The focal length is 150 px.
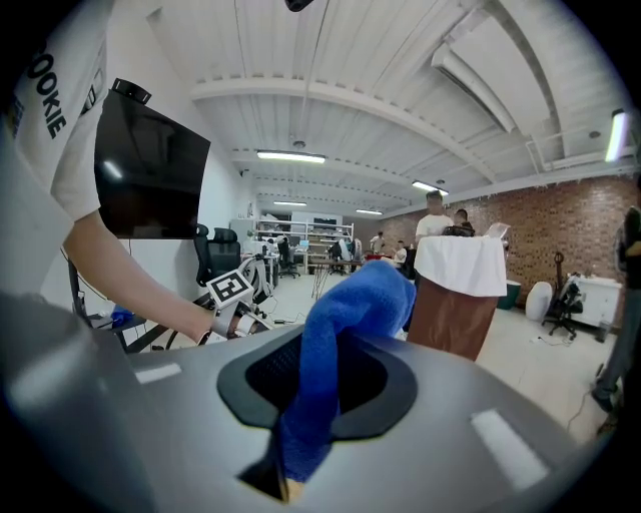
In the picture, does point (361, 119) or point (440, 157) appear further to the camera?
point (440, 157)

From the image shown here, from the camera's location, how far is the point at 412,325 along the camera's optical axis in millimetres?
719

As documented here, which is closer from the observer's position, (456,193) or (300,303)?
(300,303)

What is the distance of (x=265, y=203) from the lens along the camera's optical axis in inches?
176.60

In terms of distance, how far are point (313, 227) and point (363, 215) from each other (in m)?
1.73

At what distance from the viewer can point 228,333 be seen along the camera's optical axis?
0.19 meters

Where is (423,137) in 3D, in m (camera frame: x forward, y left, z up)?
(1.925, -1.736, 1.959)

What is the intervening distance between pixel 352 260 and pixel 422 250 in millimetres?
1904

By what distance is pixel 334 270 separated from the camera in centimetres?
500.5

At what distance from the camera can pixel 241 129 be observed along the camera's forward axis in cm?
201.5

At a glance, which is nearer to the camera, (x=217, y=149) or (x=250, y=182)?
(x=217, y=149)

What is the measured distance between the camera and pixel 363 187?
174.80 inches

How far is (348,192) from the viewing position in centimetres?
452.2

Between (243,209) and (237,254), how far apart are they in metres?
2.30

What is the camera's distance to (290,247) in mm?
4452

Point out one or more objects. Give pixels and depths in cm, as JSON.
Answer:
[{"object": "bunched blue cloth", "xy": [364, 302], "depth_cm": 8.5}]

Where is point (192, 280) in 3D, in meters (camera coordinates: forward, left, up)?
(1.756, 1.844, -0.402)

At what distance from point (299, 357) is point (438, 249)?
0.74 meters
